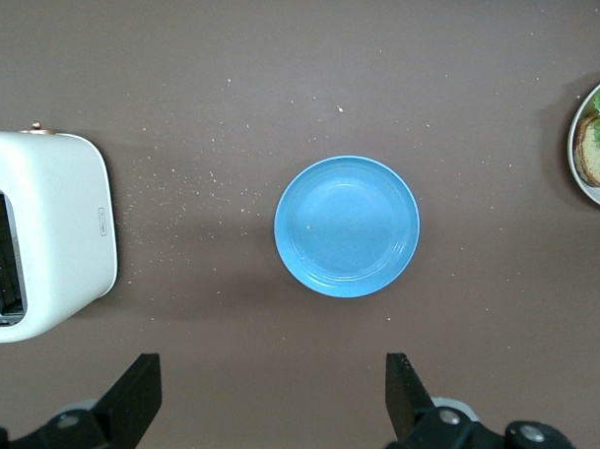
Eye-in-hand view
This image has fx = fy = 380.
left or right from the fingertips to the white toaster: left
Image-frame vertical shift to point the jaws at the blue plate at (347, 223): up
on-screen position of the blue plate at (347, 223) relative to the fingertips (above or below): above
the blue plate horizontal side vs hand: right
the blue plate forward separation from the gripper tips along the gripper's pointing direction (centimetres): 37.7
